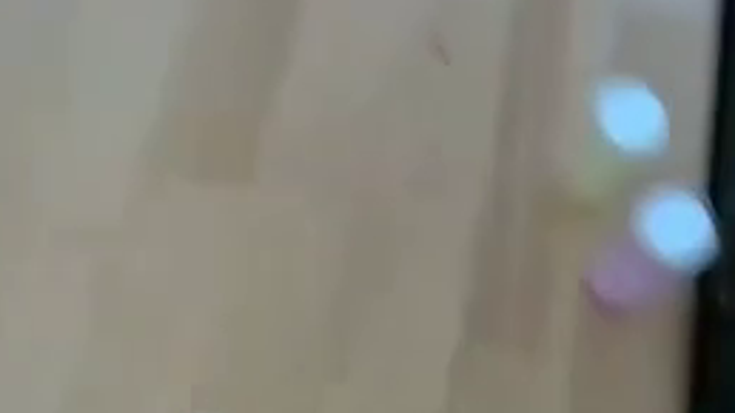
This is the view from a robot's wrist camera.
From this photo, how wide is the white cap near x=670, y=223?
3.2 cm
